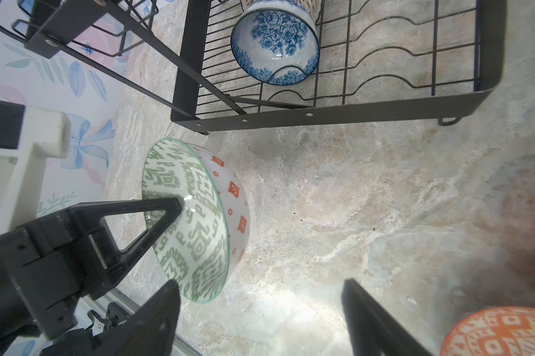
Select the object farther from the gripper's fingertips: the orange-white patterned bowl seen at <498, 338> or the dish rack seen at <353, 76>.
The dish rack.
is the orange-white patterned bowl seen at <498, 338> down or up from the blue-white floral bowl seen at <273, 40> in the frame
Down.
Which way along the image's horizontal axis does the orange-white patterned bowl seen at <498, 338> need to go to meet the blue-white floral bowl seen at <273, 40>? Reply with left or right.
Left.
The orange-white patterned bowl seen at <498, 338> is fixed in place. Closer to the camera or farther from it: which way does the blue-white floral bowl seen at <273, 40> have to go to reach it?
Closer.
